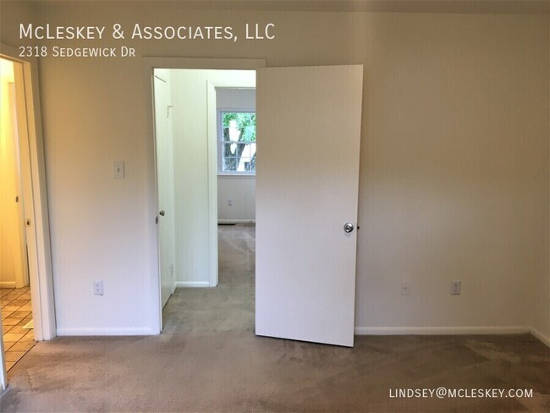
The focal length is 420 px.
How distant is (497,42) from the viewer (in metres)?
2.89

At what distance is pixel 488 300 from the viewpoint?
314cm

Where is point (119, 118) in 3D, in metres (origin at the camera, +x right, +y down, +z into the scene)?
(-1.08, -0.61, 2.90)

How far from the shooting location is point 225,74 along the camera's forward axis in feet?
13.2

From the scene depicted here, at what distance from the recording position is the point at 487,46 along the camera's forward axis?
2889mm

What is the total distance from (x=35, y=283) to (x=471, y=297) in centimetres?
318

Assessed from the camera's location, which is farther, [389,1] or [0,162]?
[0,162]

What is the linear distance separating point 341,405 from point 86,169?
2260 millimetres

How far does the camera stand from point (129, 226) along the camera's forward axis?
3018 millimetres

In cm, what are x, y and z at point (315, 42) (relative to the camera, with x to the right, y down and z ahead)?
(28, -112, 286)

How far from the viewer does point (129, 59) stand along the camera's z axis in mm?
2848

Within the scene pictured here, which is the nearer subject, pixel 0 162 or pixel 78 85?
pixel 78 85

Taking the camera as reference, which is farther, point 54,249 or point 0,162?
point 0,162

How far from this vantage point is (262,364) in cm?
270

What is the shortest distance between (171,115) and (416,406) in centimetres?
305

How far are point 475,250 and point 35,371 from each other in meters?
3.09

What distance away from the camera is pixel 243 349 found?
114 inches

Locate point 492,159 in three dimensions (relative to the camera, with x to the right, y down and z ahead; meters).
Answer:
(1.56, -0.34, 2.99)

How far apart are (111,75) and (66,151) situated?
0.61m

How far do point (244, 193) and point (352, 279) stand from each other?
4975 millimetres

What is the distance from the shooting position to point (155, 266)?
3082 mm
